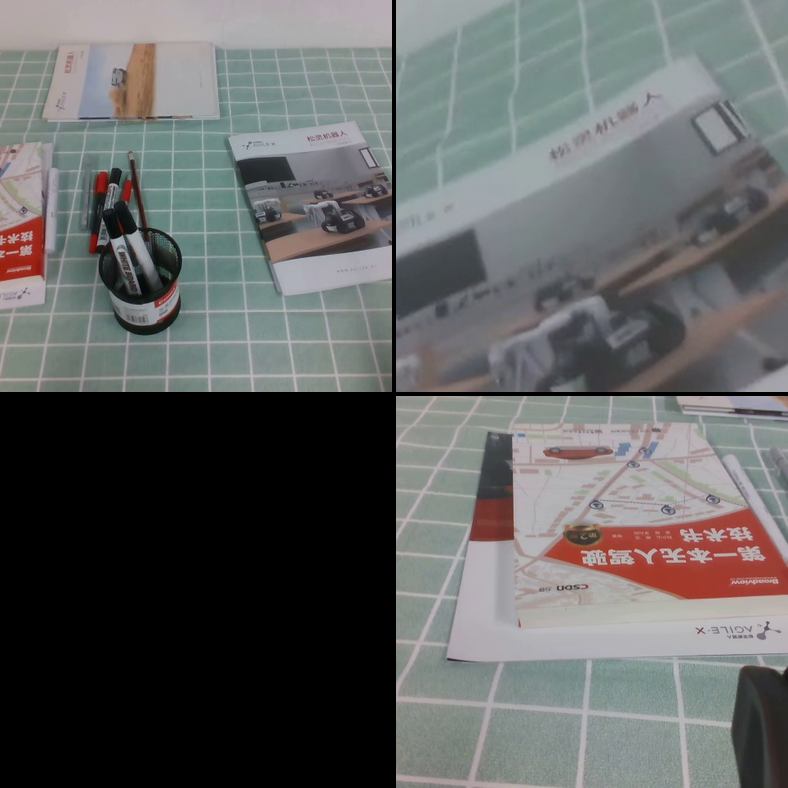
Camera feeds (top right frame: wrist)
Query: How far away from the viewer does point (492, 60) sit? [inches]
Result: 27.7 in
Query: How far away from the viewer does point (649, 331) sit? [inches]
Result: 16.5 in
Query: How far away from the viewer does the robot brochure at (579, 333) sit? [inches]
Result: 17.2 in
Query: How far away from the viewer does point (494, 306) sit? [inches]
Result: 18.8 in
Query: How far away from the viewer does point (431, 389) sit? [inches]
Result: 17.7 in
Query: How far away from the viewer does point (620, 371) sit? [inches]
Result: 16.1 in
